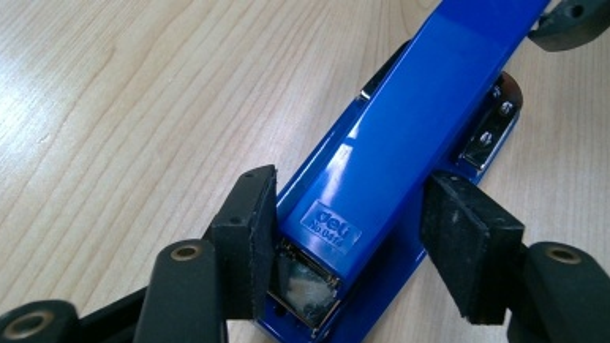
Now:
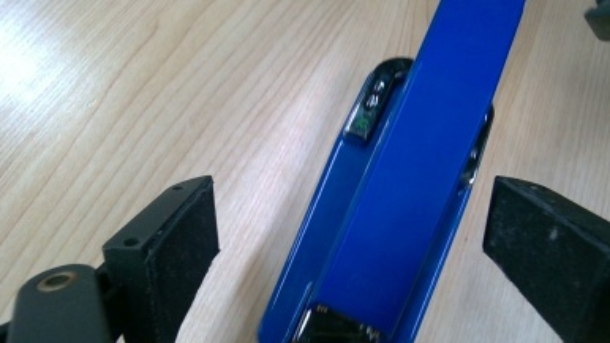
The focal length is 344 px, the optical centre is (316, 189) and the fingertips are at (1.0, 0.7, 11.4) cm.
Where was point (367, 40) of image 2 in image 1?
[342, 45]
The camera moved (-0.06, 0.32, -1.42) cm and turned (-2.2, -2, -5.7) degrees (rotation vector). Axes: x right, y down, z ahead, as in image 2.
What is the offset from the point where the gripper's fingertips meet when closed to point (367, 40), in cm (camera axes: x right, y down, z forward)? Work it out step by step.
In image 1: (342, 45)
Lens distortion: small
With the camera's turn undone = (342, 45) rotated by (2.2, 2, 5.7) degrees = (370, 33)
Disparity in y = 33 - 40 = -7 px, too small to triangulate
Depth ~ 17.2 cm
Right of the camera = (x - centre x) * depth / focal length = (367 - 316) * 17.2 / 344 = 2.5 cm
Down from the camera = (y - centre y) * depth / focal length = (40 - 189) * 17.2 / 344 = -7.4 cm
From the fingertips = (right, down, depth) - fingertips = (2.5, -7.4, 17.2) - (1.0, 0.7, 11.4) = (1.5, -8.1, 5.8) cm
Would closing now pinch that exact spot? no
